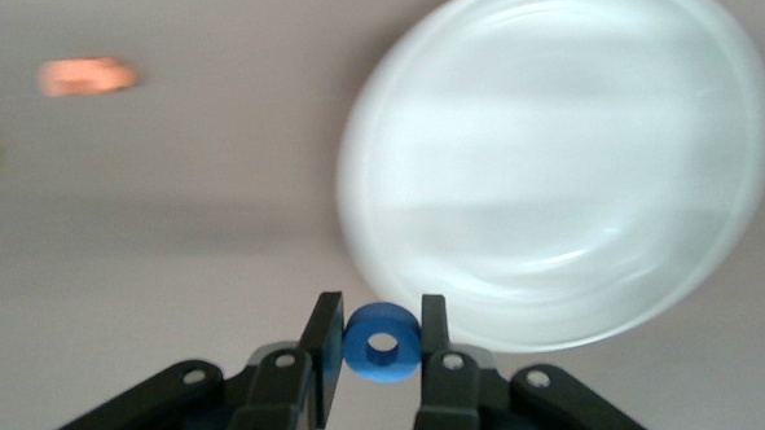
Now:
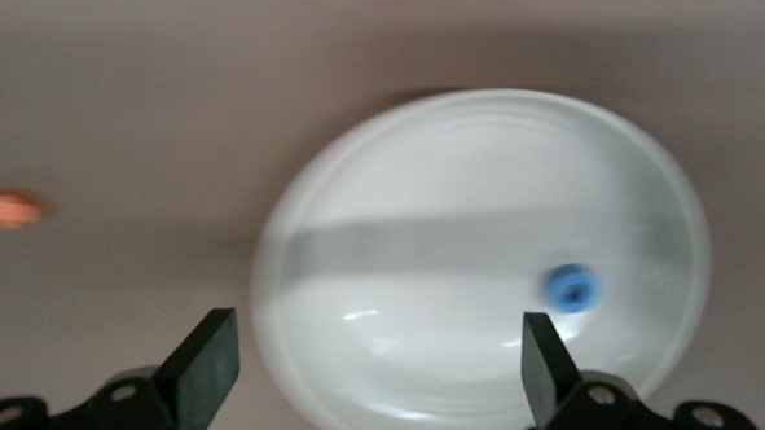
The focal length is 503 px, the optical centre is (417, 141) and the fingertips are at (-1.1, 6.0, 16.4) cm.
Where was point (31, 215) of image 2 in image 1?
[123, 79]
